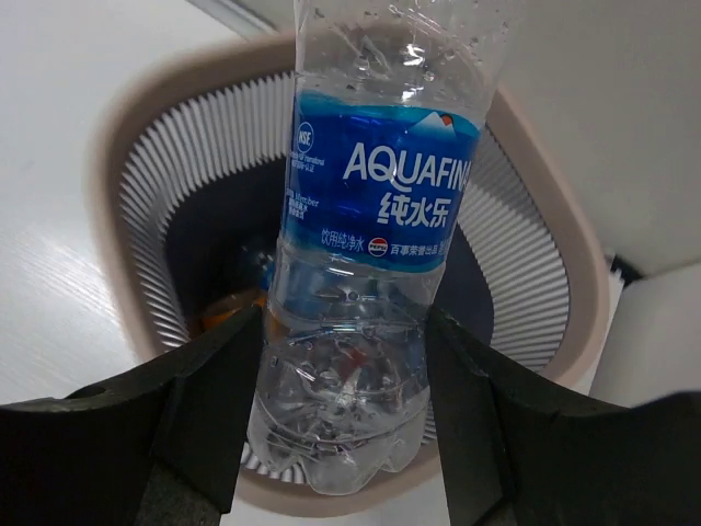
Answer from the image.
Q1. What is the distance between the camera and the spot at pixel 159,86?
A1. 8.8 in.

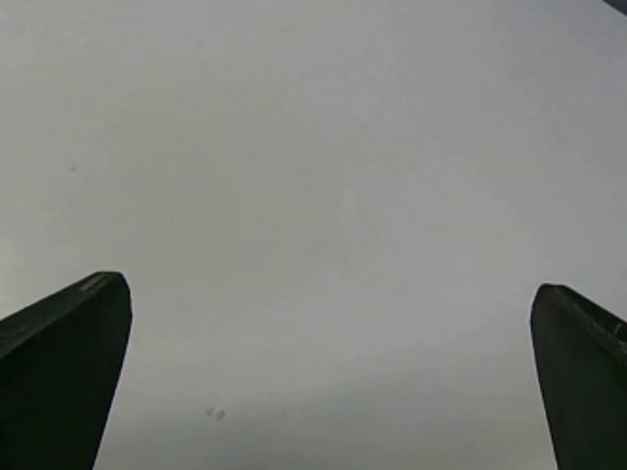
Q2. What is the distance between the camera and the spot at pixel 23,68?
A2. 13.1 in.

